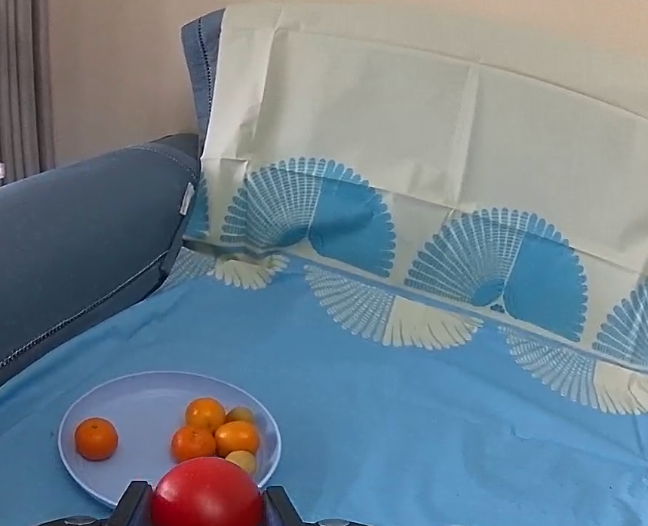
[request] Say the depth of point x=112, y=74. Report lengths in millimetres.
[reply] 1051
[request] Please tell me the depth of point x=647, y=71 as seen from the camera. Report lengths in millimetres.
[reply] 677
[request] Distance of point x=536, y=110 from the lens? Report lengths in millimetres.
[reply] 723
[request] What's the length of the vector from point x=536, y=110 to point x=647, y=71? Report lengths in millimetres.
[reply] 192
[request] Checking: how far is point x=101, y=57 from my camera right now? Report lengths in millimetres.
[reply] 1045
